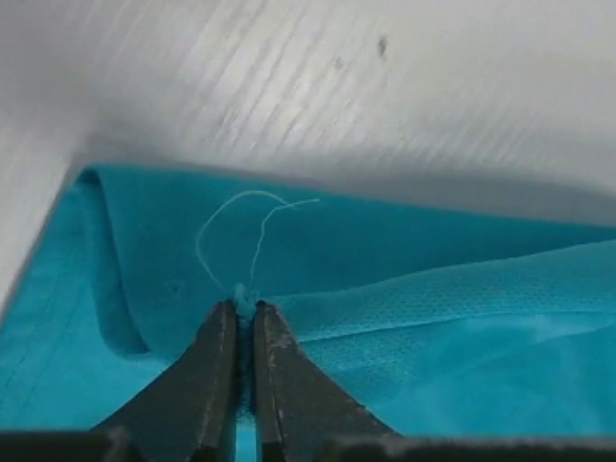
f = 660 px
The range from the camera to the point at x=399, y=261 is 213 millimeters.
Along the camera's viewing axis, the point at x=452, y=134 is 207 millimeters out.
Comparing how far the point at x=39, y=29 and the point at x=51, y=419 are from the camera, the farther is the point at x=51, y=419.
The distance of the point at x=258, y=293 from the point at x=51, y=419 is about 80 millimeters.
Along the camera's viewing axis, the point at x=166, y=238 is 187 millimeters out.
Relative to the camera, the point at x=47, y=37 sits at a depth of 160 millimeters.
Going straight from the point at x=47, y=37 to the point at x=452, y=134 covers 120 millimeters.
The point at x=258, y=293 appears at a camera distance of 202 millimeters.
